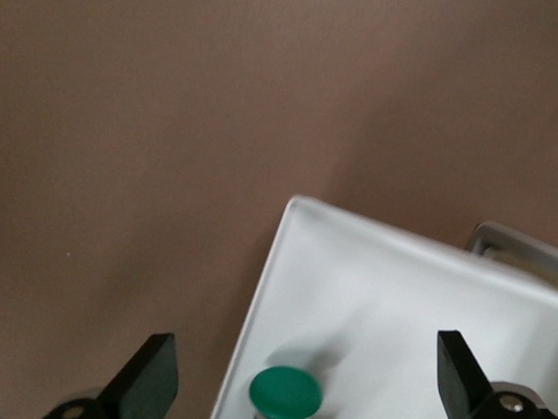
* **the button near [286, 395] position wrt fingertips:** Left: 14 mm, down: 59 mm and forward: 56 mm
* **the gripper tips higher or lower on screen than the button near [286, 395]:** Higher
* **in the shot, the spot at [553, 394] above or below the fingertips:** Below
